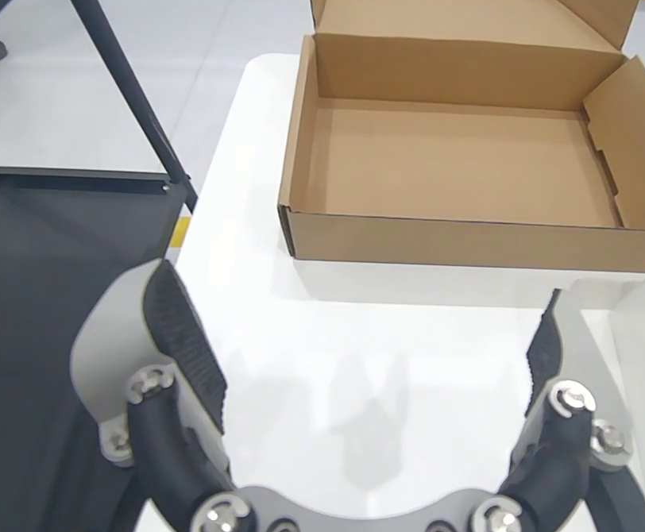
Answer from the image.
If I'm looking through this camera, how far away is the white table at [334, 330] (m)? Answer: Depth: 0.277 m.
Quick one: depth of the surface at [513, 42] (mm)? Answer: The depth is 343 mm.
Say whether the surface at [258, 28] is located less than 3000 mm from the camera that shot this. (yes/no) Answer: yes
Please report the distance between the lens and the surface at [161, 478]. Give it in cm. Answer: Somewhere near 7.0 cm.
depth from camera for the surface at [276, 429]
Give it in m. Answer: Close to 0.246 m.
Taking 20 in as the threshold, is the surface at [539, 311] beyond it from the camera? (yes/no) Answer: no
